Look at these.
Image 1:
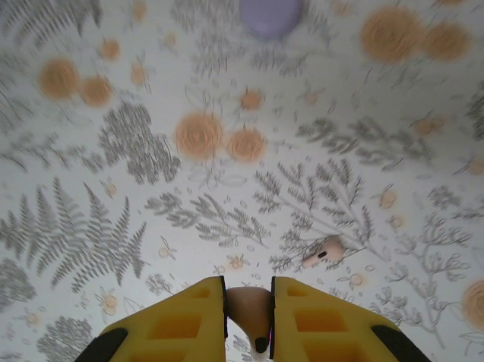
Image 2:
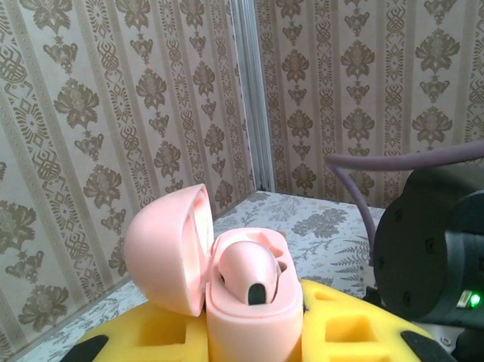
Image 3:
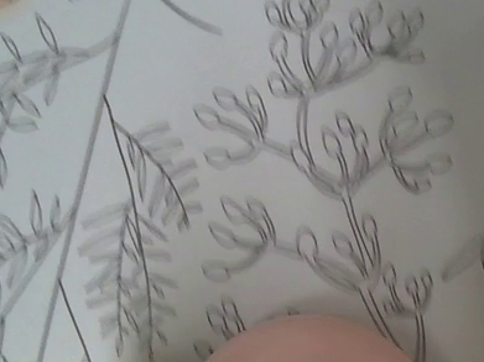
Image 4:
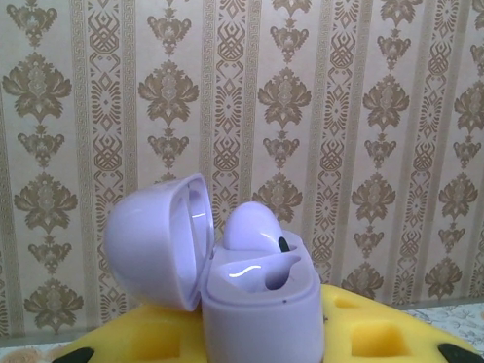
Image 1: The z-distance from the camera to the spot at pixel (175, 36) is 258 millimetres.
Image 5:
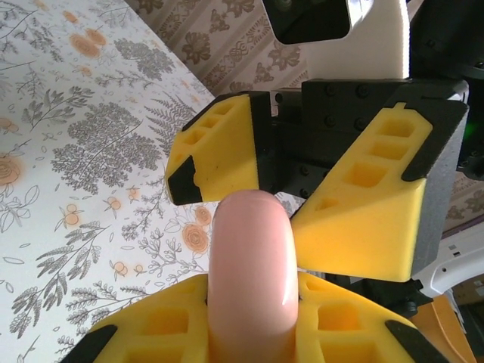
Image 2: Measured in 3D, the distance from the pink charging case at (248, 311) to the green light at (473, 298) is 105 millimetres.
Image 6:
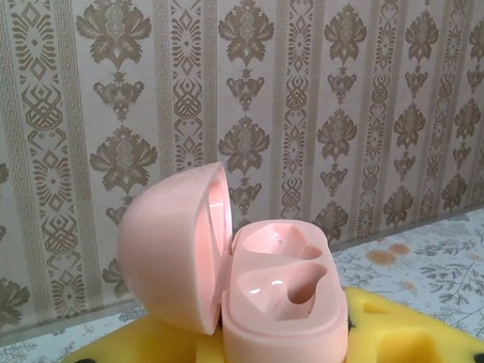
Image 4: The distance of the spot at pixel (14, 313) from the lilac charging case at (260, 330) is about 541 millimetres.
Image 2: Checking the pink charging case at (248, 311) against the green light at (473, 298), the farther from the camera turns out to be the green light.
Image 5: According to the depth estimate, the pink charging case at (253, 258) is 61 millimetres from the camera.
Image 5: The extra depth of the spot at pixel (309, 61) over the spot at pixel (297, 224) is 74 millimetres.
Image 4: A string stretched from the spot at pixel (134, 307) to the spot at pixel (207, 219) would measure 473 millimetres.
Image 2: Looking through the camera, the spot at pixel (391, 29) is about 585 millimetres away.
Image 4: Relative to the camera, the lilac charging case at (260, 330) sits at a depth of 55 millimetres.
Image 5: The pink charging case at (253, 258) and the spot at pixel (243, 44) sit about 643 millimetres from each other.
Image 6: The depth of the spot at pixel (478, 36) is 623 millimetres.
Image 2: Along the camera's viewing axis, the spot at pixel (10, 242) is 432 millimetres out.
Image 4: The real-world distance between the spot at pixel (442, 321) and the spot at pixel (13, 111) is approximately 606 millimetres.
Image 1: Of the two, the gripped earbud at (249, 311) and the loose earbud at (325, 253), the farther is the loose earbud.
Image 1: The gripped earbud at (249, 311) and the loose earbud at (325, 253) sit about 147 millimetres from each other.
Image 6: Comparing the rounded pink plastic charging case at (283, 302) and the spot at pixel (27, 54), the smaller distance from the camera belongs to the rounded pink plastic charging case at (283, 302).
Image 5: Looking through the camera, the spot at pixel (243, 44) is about 625 millimetres away.
